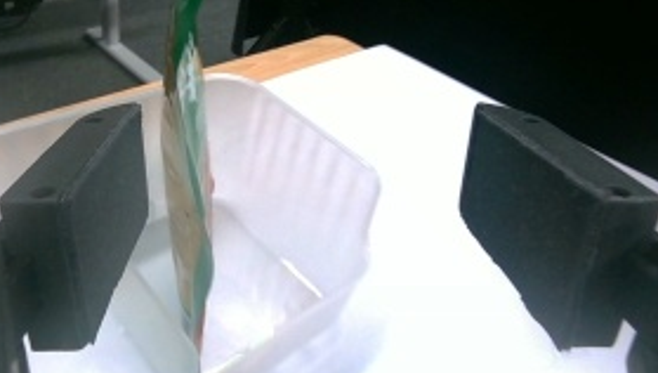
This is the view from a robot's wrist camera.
For point (501, 253) versus point (402, 334), closer to the camera is point (501, 253).
In this image, the depth of point (220, 175) is roughly 34 cm.
Between point (392, 93) and point (312, 24), the one more in the foreground is point (392, 93).
